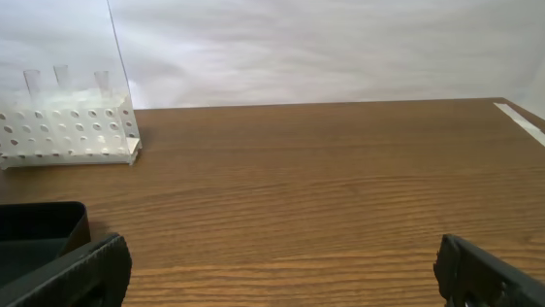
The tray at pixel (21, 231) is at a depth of 32.2 centimetres.
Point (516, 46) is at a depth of 60.2 centimetres.
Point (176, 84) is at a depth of 59.5 centimetres.
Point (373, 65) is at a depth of 60.3 centimetres.
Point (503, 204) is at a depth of 37.1 centimetres.
